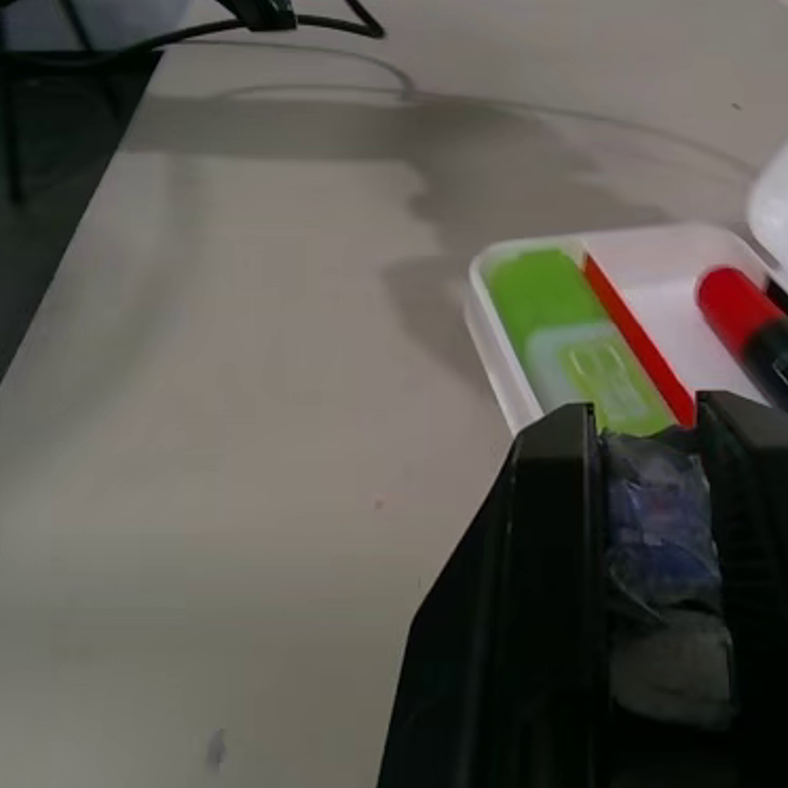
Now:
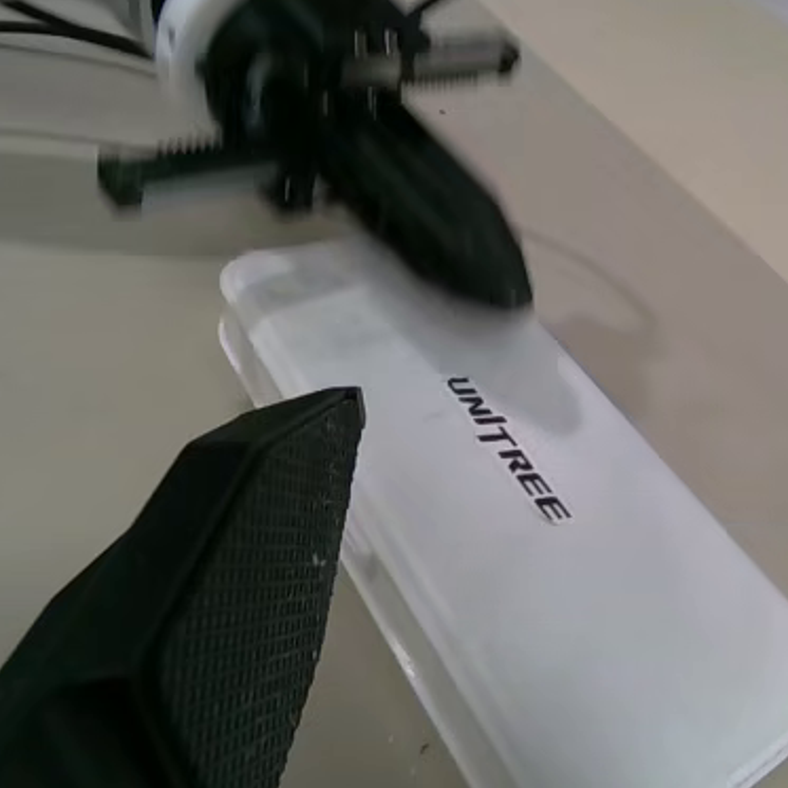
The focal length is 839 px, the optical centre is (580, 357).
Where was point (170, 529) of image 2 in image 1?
on the gripper
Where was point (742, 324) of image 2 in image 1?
out of view
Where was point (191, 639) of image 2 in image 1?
on the gripper
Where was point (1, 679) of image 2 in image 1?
on the gripper
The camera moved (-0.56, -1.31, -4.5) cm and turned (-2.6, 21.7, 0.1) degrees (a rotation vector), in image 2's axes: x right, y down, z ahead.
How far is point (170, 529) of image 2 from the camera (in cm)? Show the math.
Same point in image 1: it moves with the camera, so can't triangulate
Estimated depth: about 6.6 cm
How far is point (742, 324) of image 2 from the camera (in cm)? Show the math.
Same point in image 1: out of view, so can't triangulate
Estimated depth: about 36.7 cm
